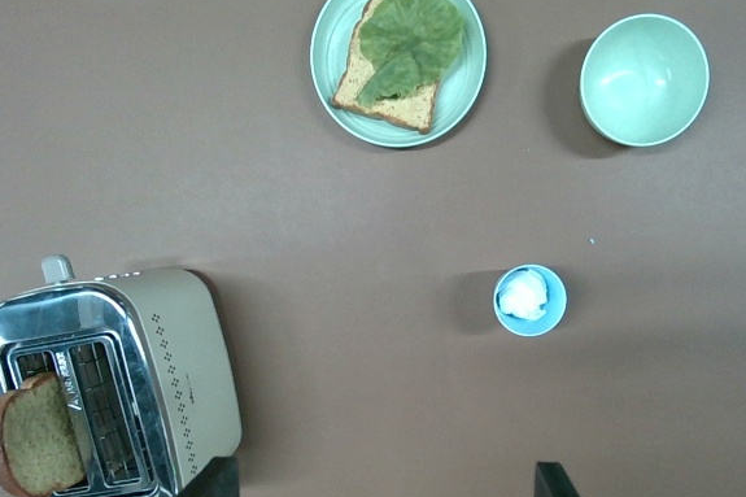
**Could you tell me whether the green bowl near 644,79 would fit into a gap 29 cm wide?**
yep

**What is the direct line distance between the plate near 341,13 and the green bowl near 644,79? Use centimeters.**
35.3 cm

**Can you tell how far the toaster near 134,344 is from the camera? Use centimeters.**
46.4 cm

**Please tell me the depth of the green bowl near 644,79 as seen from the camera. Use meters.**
0.567 m

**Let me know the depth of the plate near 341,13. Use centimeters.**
57.3 cm

